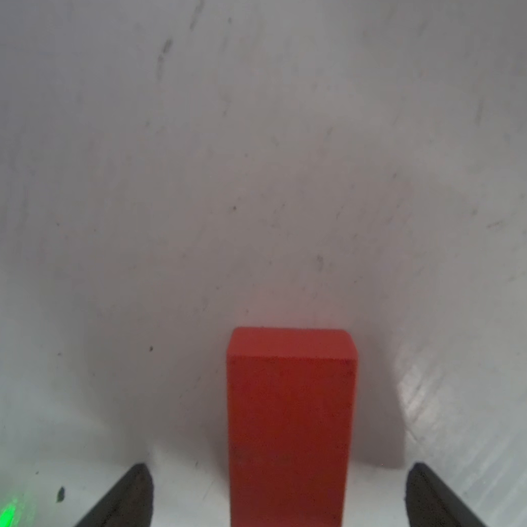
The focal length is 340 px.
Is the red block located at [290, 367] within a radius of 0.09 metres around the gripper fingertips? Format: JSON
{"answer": true}
